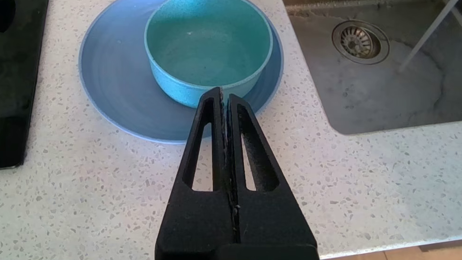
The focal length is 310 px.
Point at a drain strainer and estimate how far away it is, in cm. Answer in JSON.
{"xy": [361, 42], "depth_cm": 63.8}
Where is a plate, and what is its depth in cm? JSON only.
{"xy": [127, 96], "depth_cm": 30.6}
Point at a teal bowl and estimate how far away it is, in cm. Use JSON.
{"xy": [208, 35], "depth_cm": 32.8}
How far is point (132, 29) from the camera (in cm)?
34.6
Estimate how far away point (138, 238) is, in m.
0.249
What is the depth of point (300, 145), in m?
0.285
